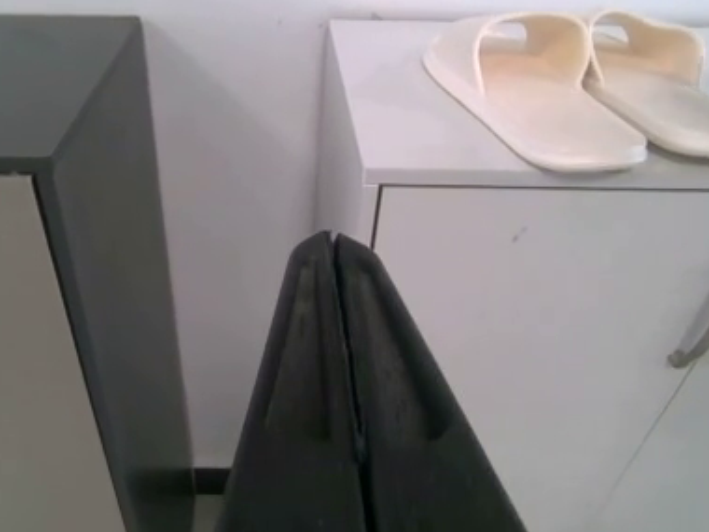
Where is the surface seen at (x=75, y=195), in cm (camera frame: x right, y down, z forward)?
(-17.6, -4.5, 37.0)

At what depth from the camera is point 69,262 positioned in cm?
36.6

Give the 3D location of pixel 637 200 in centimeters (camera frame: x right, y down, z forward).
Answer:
(18.8, -4.3, 43.4)

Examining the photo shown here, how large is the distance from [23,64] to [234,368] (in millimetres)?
489

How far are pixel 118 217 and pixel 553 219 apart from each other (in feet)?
1.071

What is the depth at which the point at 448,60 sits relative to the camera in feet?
1.578

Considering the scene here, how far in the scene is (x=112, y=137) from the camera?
1.523ft

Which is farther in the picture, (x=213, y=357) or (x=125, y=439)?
(x=213, y=357)

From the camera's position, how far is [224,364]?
0.814 metres

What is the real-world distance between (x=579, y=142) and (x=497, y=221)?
0.229ft

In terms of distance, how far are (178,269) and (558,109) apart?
46.3 cm

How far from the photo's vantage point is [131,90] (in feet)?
1.714

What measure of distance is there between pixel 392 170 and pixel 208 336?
18.36 inches

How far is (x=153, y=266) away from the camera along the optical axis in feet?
2.035

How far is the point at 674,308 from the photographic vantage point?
49.8cm

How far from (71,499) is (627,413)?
1.644 feet

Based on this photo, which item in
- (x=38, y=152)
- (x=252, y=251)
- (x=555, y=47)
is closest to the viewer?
(x=38, y=152)

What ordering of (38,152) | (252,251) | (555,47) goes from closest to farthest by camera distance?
1. (38,152)
2. (555,47)
3. (252,251)

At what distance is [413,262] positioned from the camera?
17.08 inches

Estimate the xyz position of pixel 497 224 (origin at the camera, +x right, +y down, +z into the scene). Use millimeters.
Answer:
(96, -28, 432)

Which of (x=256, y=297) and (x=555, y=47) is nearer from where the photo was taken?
(x=555, y=47)

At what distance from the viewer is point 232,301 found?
752mm
